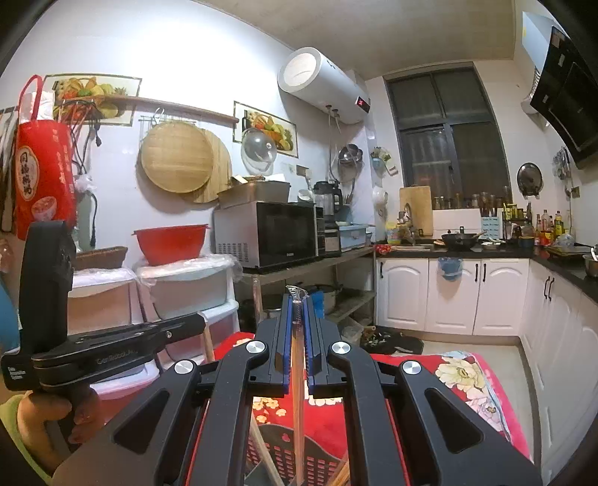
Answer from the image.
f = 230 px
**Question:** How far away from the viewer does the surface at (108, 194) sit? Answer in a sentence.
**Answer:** The surface at (108, 194) has a depth from the camera of 69.7 centimetres.

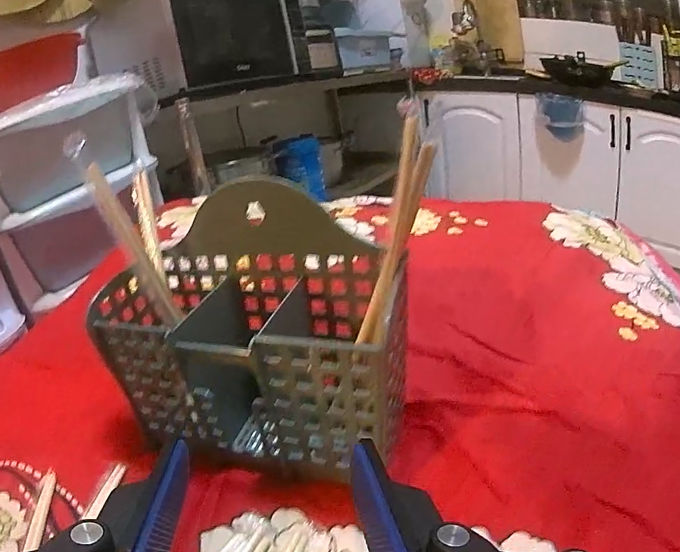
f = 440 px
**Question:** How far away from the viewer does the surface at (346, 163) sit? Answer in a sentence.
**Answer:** The surface at (346, 163) has a depth from the camera of 168.6 centimetres.

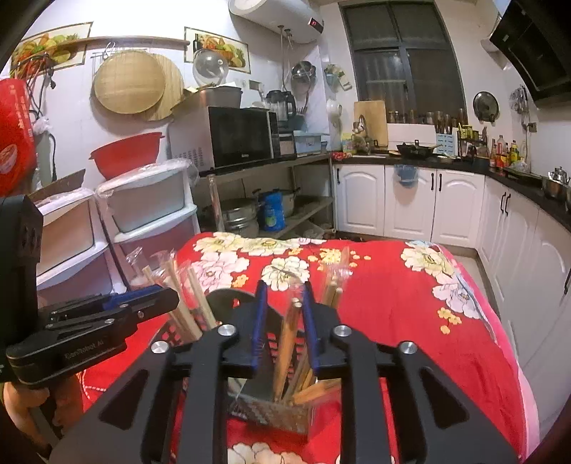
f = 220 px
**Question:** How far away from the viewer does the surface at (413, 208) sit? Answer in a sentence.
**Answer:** The surface at (413, 208) has a depth from the camera of 145.2 centimetres.

